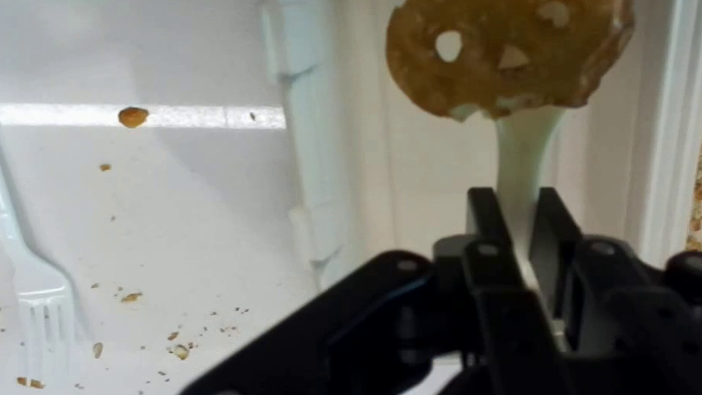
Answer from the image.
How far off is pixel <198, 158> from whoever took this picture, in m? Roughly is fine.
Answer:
~0.27 m
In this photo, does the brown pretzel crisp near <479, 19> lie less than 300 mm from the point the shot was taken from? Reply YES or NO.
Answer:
YES
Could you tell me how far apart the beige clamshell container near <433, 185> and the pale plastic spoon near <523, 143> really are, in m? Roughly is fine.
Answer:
~0.11 m
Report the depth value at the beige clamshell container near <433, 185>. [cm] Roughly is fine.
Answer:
~26 cm
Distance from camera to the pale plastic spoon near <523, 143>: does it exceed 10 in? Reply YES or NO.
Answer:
NO
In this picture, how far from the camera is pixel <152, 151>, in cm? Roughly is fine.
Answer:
~27 cm
